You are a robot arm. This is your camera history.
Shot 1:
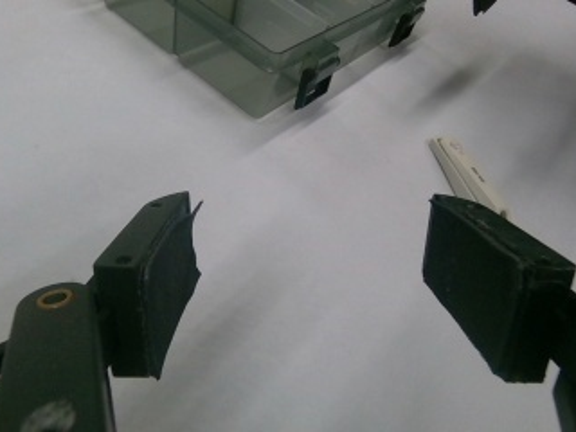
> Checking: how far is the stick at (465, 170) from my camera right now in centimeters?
21.3
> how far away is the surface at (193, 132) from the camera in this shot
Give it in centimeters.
19.0
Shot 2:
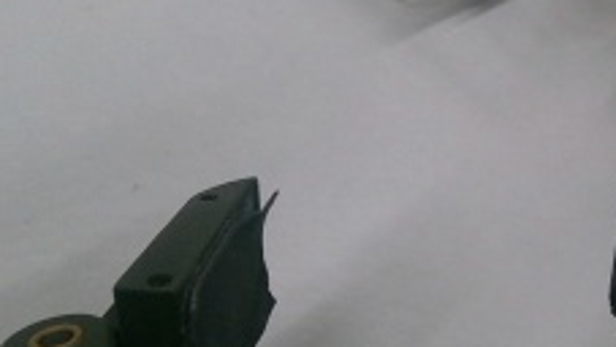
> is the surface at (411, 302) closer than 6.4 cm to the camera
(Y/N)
N
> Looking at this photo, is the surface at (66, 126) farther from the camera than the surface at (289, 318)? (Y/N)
Y
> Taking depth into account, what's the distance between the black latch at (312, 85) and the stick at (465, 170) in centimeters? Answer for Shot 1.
9.4
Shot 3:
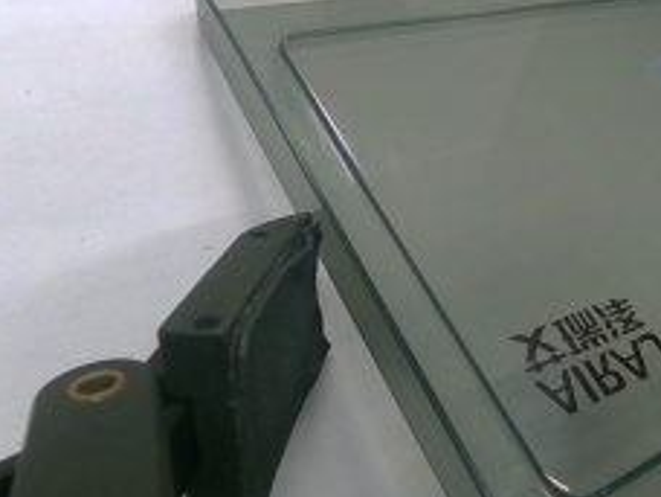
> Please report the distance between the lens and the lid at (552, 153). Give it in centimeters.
13.4
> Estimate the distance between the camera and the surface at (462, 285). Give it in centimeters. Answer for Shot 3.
10.7
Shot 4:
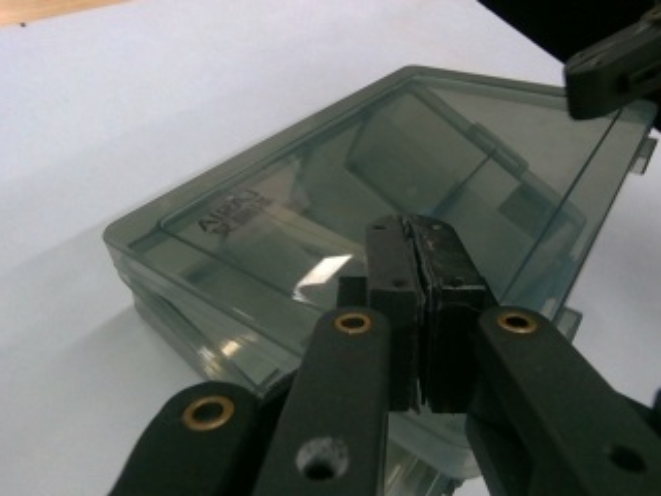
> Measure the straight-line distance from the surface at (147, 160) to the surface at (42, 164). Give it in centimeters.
4.4
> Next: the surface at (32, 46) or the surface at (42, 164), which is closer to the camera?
surface at (42, 164)
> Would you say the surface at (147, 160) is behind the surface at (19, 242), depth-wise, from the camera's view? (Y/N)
Y
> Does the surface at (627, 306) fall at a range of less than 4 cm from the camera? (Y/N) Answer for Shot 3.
N
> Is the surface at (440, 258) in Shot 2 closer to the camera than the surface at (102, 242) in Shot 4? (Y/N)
Y
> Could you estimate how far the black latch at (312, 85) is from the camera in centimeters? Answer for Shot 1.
20.4
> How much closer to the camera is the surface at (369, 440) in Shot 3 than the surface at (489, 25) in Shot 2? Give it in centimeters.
11.1
